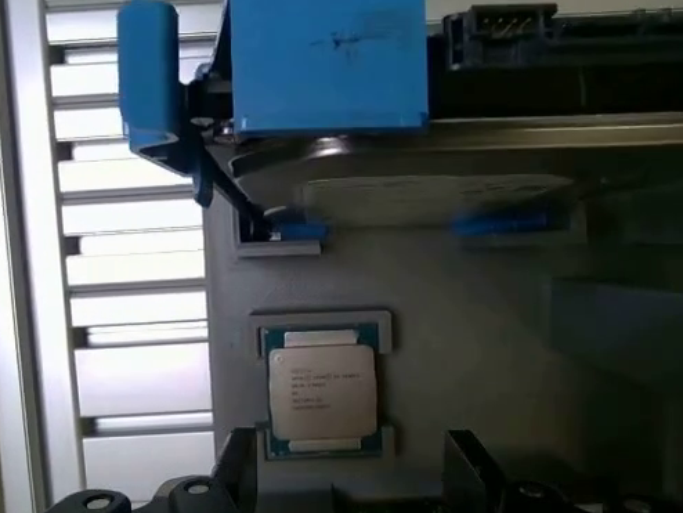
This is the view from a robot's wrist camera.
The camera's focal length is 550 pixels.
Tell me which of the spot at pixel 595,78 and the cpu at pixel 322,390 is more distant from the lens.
cpu at pixel 322,390
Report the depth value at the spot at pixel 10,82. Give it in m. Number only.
0.225
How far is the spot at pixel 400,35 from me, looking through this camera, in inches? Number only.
2.9
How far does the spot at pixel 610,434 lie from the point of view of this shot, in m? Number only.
0.234
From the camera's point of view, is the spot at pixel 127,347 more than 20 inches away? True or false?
false
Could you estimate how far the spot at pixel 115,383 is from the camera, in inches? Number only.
8.9
